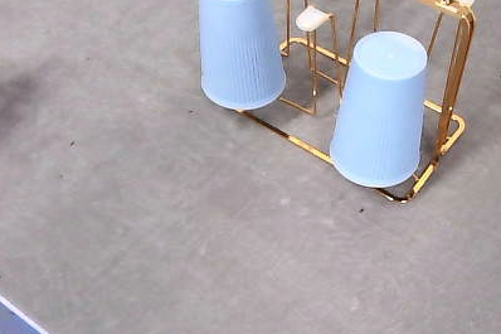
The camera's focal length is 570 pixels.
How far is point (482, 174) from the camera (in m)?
0.55
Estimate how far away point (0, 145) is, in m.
0.56
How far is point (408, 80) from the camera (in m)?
0.41
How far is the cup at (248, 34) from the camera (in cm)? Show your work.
Actual size ≈ 6.4 cm
Edge pixels: (201, 36), (276, 33)
Apparent size = √((276 - 201)² + (36 - 33)²) = 75 px
Distance = focal length · actual size / apparent size = 570 · 6.4 / 75 = 48.6 cm
